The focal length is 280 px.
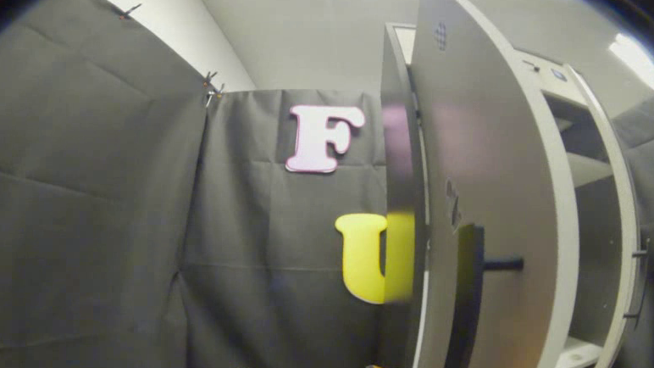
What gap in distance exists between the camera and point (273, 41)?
113.2 centimetres

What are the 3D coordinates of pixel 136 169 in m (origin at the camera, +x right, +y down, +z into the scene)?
(-0.268, -0.039, 0.320)

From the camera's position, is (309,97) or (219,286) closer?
(219,286)

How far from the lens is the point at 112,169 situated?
0.279 m

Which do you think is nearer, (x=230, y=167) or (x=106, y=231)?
(x=106, y=231)

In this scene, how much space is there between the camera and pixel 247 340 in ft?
1.155

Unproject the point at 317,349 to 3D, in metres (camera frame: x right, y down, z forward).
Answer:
(-0.013, 0.307, 0.368)

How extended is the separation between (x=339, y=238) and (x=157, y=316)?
0.327 m

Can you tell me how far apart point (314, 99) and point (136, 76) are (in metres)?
0.316

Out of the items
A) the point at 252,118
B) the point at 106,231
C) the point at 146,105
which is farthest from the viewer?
the point at 252,118

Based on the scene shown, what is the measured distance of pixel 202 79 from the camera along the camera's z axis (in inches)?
19.25

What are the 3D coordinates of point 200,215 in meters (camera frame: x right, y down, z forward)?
(-0.202, 0.051, 0.397)

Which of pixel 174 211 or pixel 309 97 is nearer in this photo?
pixel 174 211

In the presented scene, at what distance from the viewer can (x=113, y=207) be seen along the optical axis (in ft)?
0.905

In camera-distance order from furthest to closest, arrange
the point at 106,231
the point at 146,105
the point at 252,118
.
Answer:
the point at 252,118, the point at 146,105, the point at 106,231

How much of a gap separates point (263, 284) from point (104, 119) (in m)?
0.366

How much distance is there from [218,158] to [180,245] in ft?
0.574

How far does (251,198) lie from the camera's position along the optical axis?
1.363 ft

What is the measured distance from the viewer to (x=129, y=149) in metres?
0.309

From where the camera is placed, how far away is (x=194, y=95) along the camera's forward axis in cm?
45.4

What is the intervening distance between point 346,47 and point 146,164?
1.186 meters

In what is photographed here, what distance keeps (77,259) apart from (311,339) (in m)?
0.377

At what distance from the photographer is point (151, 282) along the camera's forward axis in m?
0.314
